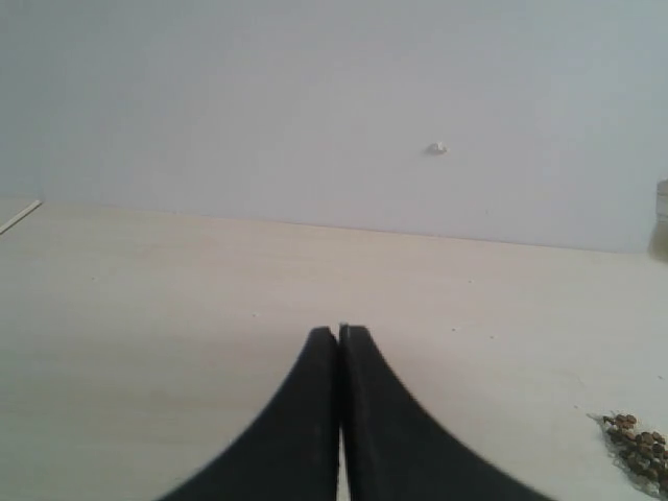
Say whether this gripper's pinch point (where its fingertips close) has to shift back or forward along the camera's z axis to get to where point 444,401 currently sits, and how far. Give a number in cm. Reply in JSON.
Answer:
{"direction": "forward", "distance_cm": 31.5}

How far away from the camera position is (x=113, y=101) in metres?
0.660

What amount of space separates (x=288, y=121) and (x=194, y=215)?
7.74 inches

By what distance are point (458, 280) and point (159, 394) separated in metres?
0.370

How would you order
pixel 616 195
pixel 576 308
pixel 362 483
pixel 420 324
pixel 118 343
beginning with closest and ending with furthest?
1. pixel 362 483
2. pixel 118 343
3. pixel 420 324
4. pixel 576 308
5. pixel 616 195

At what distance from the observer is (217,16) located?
608mm

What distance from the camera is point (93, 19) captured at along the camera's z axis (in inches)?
24.15

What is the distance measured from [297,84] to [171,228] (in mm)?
254

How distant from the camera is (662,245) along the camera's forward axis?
2.409ft

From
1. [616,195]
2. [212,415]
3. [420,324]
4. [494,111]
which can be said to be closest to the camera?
[212,415]

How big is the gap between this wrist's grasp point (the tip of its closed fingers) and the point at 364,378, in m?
0.030

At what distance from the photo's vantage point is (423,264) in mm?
659

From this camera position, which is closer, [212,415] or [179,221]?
[212,415]

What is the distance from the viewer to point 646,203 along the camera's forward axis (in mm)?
709

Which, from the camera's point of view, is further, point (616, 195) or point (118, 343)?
point (616, 195)

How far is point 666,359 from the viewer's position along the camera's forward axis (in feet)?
1.696

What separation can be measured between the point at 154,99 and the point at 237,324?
0.326 metres

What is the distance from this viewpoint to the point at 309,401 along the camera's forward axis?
84 millimetres

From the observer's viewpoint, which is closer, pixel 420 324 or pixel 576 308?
pixel 420 324

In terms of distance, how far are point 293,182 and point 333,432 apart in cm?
63.3

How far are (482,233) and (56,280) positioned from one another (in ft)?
1.782

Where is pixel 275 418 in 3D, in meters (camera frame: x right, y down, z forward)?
(-0.009, 0.029, 0.079)

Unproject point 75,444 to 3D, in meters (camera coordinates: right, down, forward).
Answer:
(-0.179, 0.151, 0.362)

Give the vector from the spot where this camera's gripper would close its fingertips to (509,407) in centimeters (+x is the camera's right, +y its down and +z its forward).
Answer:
(14.7, 11.9, 31.5)

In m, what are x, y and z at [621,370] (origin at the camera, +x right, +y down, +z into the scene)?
(0.276, 0.136, 0.494)

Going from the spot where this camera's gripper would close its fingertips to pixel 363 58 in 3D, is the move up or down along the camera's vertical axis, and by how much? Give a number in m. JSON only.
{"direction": "up", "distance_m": 0.237}

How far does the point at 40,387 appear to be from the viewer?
40.8 centimetres
